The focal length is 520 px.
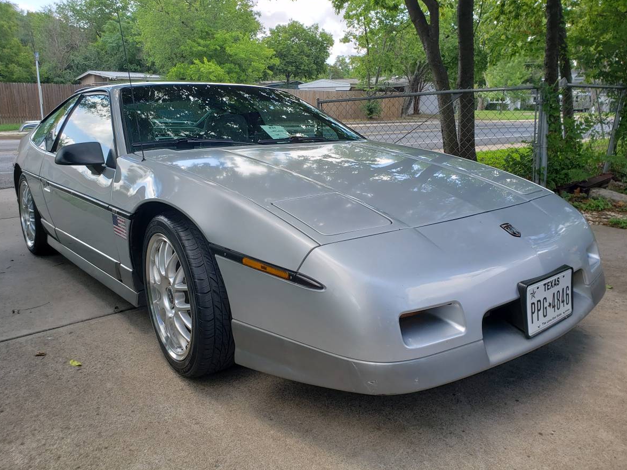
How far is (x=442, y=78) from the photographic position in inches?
328

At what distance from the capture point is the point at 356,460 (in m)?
1.78

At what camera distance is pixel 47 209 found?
145 inches

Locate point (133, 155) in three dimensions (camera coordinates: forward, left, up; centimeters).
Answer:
(273, 94, 42)

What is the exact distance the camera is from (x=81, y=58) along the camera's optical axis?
46.0 m

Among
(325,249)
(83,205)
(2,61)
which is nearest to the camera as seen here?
(325,249)

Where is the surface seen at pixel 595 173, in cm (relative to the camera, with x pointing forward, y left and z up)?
(630, -342, 74)

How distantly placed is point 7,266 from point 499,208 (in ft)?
12.4

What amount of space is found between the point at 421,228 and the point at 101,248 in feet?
6.16

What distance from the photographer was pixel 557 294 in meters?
2.04

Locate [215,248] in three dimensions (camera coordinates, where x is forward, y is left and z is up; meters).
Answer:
(2.06, 0.39, -0.05)

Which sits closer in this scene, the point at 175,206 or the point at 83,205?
the point at 175,206

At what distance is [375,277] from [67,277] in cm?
296

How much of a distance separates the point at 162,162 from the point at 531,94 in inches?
171

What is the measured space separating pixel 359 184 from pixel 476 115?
5.00m

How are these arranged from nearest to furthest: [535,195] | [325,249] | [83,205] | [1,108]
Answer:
[325,249] < [535,195] < [83,205] < [1,108]

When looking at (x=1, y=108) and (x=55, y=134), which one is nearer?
(x=55, y=134)

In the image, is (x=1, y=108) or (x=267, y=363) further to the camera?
(x=1, y=108)

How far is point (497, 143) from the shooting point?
763cm

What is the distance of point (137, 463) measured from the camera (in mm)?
1799

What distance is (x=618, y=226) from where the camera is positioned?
16.2 feet

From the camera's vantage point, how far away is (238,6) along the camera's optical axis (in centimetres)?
3728
